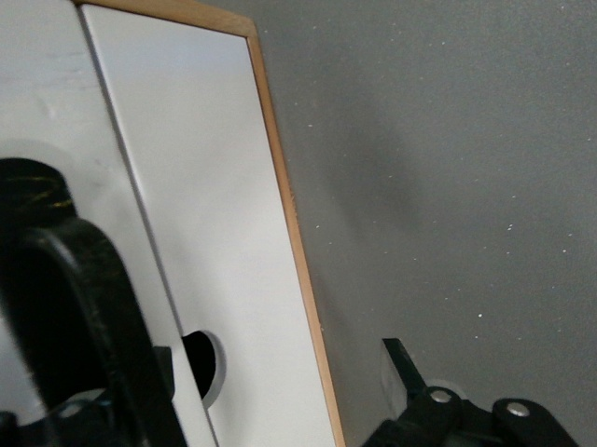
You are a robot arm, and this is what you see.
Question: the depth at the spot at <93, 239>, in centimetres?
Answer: Roughly 10.8 centimetres from the viewpoint.

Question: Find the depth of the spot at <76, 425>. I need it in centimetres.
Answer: Somewhere near 9.8 centimetres.

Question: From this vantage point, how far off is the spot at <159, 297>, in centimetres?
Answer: 15.1 centimetres, roughly.

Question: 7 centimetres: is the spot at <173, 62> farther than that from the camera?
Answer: Yes

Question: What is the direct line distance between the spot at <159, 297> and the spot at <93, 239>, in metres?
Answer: Best guess: 0.051 metres.

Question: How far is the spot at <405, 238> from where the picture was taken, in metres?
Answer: Its depth is about 0.220 metres.

